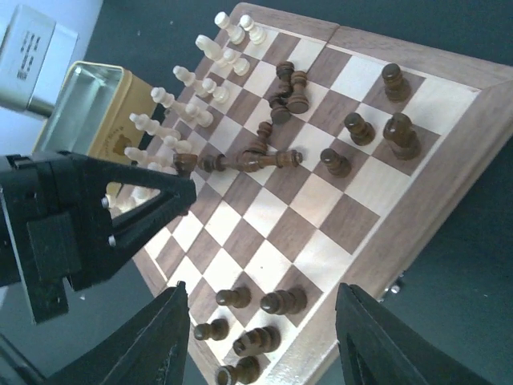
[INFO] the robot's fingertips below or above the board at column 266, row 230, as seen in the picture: below
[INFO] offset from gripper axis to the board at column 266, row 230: right: 5 mm, then down: 60 mm
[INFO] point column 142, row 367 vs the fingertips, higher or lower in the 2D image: lower
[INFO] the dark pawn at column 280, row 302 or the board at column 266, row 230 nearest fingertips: dark pawn
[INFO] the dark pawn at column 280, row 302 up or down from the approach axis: down
